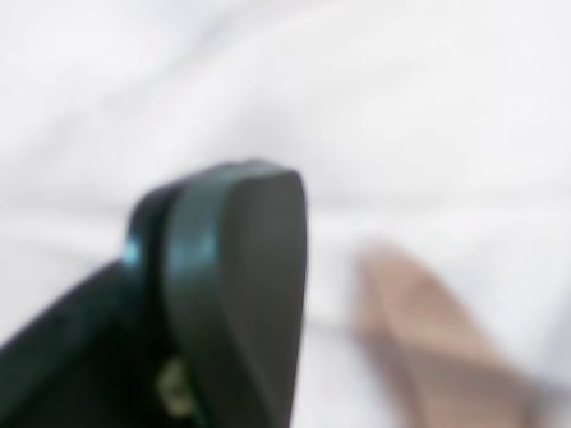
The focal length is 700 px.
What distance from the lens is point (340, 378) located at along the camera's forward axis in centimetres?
14.2

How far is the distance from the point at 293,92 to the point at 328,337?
52mm

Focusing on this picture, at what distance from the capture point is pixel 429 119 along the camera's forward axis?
0.462 ft

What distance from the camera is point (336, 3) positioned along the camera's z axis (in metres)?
0.151

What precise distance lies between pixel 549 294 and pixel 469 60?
0.163 ft

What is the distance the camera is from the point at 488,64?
0.137 metres

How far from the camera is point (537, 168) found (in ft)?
0.428

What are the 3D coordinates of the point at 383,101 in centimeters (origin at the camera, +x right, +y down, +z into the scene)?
(2.0, -2.3, 14.5)

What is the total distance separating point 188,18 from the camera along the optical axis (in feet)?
0.539

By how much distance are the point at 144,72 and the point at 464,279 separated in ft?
0.275

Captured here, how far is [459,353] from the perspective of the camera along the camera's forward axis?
0.436 ft

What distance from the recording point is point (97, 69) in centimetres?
17.2

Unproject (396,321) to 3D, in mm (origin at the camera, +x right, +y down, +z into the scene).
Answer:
(22, 21, 138)

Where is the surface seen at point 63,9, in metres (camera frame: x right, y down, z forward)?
(-0.047, -0.045, 0.177)

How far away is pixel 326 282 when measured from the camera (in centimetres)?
14.5

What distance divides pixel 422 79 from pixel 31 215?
93 millimetres
